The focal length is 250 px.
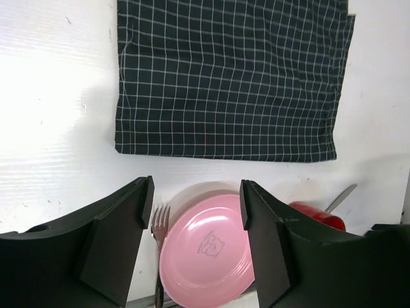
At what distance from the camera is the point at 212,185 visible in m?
0.408

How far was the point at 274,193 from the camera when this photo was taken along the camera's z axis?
0.469 meters

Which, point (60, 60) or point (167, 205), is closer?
point (60, 60)

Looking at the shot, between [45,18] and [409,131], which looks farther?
[409,131]

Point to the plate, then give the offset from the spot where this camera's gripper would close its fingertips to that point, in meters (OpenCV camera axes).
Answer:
(208,256), offset (0.012, 0.152, 0.276)

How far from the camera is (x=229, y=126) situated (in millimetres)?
398

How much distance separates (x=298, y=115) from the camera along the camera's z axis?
0.450m

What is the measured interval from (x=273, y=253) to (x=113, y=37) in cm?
32.0

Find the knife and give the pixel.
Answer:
(343, 197)

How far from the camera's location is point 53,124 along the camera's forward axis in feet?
0.982

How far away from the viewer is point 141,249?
376 millimetres

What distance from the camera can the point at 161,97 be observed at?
34.0 centimetres

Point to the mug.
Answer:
(317,215)

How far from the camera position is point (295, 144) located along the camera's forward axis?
459mm

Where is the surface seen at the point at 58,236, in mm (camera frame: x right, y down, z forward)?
(-38, 21, 65)

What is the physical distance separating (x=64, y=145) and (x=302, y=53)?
0.399 metres

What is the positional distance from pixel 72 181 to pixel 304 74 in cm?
40.2

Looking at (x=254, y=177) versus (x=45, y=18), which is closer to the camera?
(x=45, y=18)

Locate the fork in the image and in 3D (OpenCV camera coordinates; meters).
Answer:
[159, 221], at (-0.069, 0.098, 0.378)

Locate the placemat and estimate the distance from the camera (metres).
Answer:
(230, 77), 0.378 metres

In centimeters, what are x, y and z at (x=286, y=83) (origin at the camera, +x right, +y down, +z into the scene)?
(13.7, -12.3, 42.3)

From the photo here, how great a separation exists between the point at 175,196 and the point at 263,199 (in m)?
0.288
